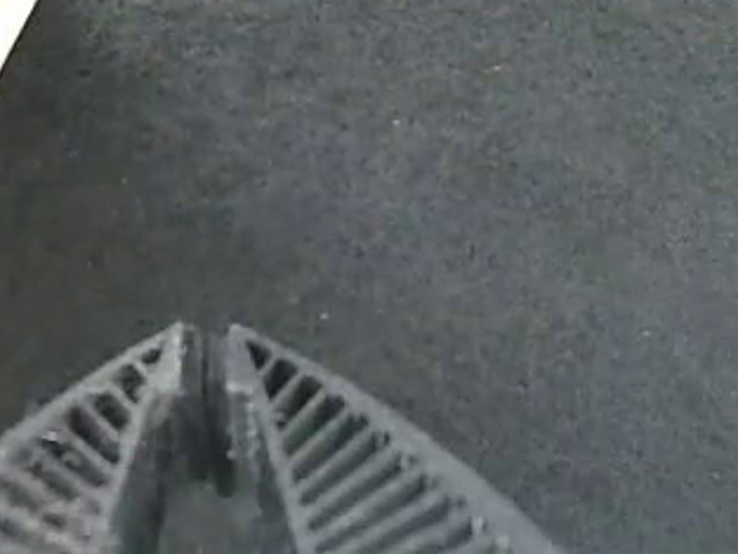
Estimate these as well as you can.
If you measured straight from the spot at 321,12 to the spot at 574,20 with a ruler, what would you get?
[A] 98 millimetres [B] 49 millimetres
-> [B]
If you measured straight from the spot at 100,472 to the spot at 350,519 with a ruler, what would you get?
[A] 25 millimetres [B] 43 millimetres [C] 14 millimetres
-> [A]
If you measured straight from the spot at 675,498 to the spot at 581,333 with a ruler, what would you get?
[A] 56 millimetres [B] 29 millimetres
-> [B]
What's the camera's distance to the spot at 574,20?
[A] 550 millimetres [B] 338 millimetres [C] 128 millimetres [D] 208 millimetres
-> [D]
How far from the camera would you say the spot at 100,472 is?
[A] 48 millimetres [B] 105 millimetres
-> [B]
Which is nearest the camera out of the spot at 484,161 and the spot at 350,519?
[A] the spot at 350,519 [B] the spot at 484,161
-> [A]
